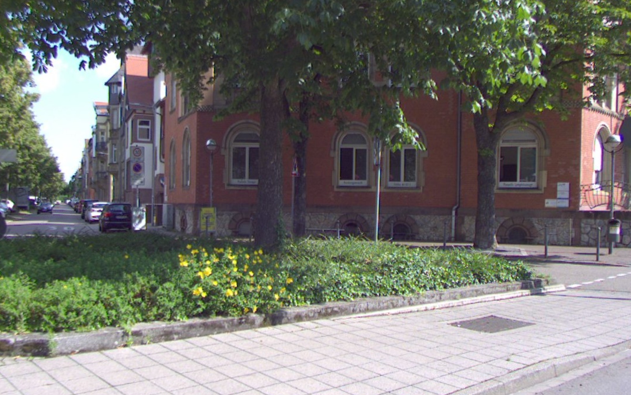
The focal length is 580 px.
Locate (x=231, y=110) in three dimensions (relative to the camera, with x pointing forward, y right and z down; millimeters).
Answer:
(21601, -3125, -3107)

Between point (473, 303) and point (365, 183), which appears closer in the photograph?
point (473, 303)

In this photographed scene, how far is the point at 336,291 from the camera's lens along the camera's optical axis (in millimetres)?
7766

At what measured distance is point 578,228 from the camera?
23.0 metres

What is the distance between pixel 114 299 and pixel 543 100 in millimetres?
18185

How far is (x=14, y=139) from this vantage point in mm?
37370

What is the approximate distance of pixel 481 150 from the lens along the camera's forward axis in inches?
817

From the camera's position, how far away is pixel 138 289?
19.1ft

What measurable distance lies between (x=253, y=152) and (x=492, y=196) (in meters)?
12.9

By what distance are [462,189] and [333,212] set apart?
5228mm

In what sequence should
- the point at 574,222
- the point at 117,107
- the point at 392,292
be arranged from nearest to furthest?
the point at 392,292, the point at 574,222, the point at 117,107

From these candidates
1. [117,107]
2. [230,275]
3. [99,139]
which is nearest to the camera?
[230,275]

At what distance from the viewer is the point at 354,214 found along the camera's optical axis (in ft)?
80.6

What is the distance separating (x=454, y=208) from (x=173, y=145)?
601 inches

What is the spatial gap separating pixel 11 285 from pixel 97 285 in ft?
2.56

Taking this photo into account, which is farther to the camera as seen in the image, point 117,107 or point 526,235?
point 117,107

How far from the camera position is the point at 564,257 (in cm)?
1824

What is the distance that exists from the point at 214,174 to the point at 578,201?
1422 centimetres

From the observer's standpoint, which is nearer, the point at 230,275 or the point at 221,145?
the point at 230,275

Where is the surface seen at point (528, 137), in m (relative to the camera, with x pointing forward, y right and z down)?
(23.83, 8.30, -2.25)

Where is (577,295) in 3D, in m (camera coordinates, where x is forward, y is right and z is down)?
(10.95, 4.66, 1.69)

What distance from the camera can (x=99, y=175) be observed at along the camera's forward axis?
75430mm

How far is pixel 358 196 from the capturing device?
24691 mm
